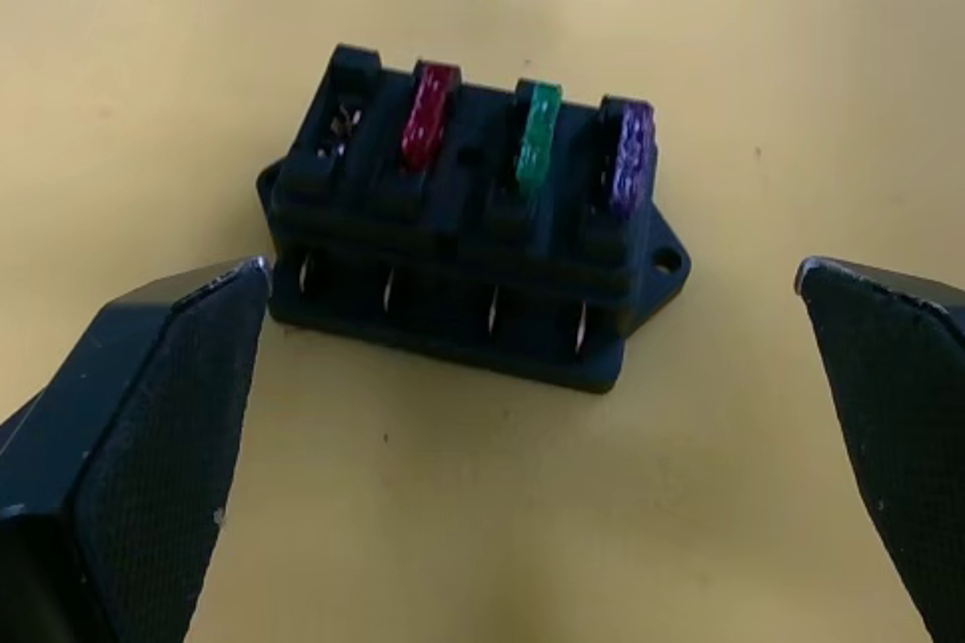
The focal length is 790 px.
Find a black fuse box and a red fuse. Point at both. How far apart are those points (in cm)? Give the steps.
Black fuse box: pixel (414, 248), depth ≈ 12.2 cm
Red fuse: pixel (424, 130), depth ≈ 12.1 cm
Difference across the image ≈ 1.8 cm
Depth difference = 12.2 − 12.1 = 0.1 cm
Straight-line distance = √(difference across the image² + depth difference²) = √(1.8² + 0.1²) = 1.8 cm
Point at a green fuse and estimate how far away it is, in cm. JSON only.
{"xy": [544, 108], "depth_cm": 12.3}
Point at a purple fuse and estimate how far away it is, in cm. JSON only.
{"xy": [632, 164], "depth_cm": 11.9}
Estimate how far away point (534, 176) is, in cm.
11.7
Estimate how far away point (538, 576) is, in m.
0.117
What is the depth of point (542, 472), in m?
0.128
